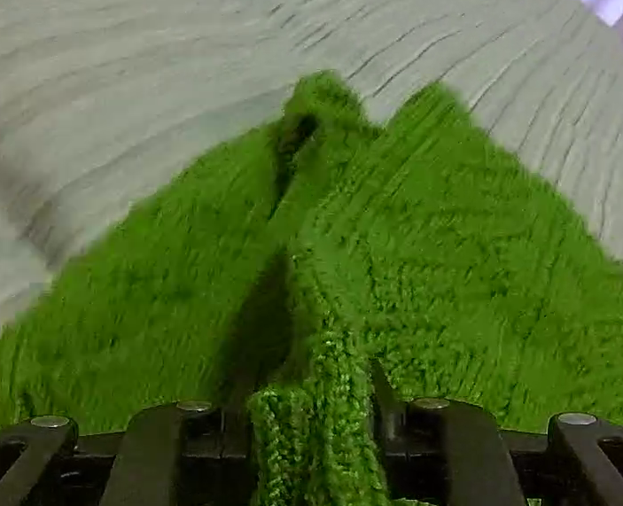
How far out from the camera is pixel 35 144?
18.2cm

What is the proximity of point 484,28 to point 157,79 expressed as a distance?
450 millimetres

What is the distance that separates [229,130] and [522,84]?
14.78 inches

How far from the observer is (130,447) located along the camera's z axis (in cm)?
8.3

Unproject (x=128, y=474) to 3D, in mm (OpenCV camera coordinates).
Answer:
(-22, 27, 75)

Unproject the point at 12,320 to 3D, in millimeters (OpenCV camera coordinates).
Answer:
(-68, 16, 139)

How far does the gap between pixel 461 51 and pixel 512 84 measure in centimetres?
5.3

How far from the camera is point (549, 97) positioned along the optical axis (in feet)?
1.823

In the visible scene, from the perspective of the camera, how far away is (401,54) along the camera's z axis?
16.85 inches

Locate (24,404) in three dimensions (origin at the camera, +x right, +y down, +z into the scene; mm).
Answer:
(-58, 31, 123)

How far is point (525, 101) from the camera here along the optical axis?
19.95 inches

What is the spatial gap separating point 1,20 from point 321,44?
0.689 feet

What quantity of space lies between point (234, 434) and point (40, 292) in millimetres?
77

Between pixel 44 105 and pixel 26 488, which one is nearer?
pixel 26 488

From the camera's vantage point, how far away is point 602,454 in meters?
0.079

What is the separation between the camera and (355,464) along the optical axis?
9.1 cm

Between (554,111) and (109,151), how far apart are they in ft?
1.452

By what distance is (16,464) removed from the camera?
75 millimetres

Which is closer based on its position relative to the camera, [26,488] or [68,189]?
[26,488]

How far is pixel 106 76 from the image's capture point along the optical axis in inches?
8.50
